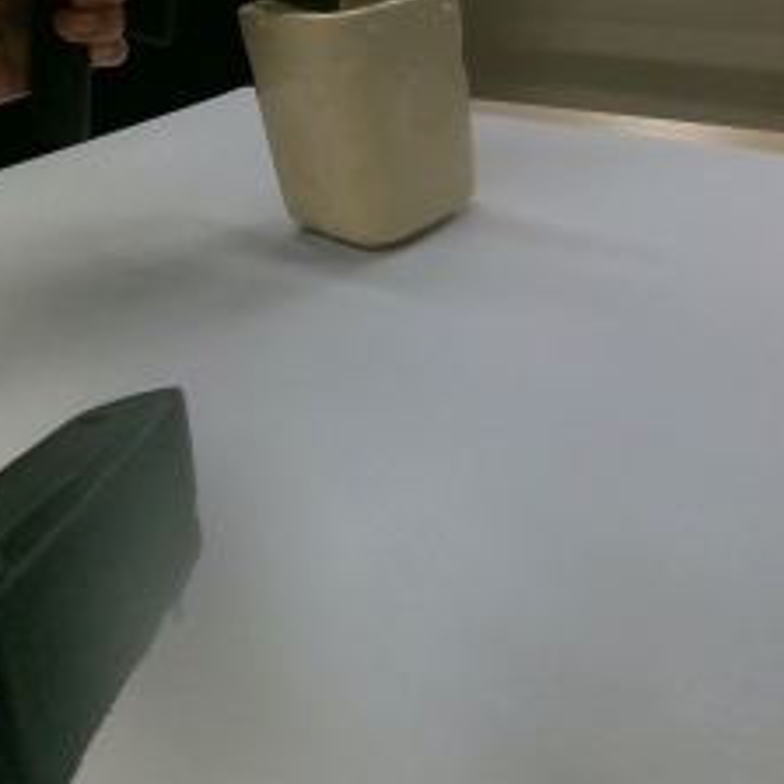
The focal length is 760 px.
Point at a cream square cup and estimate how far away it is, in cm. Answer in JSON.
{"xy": [362, 75], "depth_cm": 32.0}
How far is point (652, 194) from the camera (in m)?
0.399
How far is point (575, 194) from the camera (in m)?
0.408
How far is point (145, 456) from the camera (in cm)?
7.6
